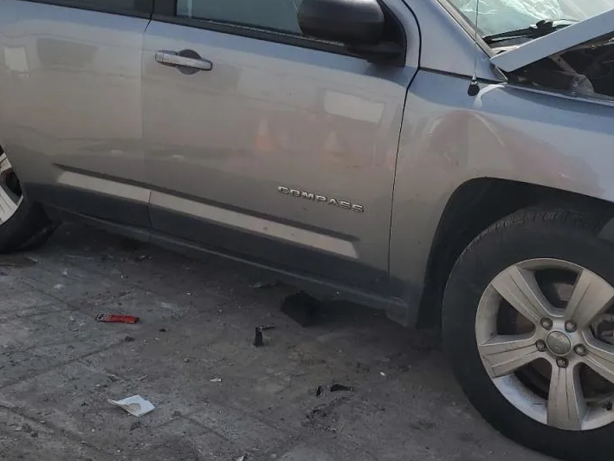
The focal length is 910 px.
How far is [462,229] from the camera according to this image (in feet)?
10.8

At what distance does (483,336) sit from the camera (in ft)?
10.3

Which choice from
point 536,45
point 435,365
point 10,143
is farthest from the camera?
point 10,143

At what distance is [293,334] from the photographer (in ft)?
13.2

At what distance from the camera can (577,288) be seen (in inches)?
114

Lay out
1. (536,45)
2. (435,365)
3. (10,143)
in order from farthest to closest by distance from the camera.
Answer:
(10,143)
(435,365)
(536,45)

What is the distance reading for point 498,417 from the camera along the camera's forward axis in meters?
3.14

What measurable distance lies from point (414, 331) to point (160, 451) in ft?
4.79

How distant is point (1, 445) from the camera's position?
3.08m

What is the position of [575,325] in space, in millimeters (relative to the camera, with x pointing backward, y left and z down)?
(-2919, -878, 311)

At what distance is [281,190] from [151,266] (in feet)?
4.82

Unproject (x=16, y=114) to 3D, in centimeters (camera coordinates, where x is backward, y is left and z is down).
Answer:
(-446, 138, -56)

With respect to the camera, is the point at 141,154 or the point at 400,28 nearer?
the point at 400,28

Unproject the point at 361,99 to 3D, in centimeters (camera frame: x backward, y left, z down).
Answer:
(-328, -20, -48)

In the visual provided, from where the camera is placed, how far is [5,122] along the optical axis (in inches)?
178

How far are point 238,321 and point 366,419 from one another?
1002mm

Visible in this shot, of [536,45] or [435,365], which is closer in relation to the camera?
[536,45]

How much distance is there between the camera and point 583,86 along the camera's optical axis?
3060 millimetres

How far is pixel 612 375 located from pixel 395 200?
38.0 inches

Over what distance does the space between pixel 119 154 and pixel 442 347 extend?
5.42 ft

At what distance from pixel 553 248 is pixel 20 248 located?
3032mm

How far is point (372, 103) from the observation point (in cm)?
326
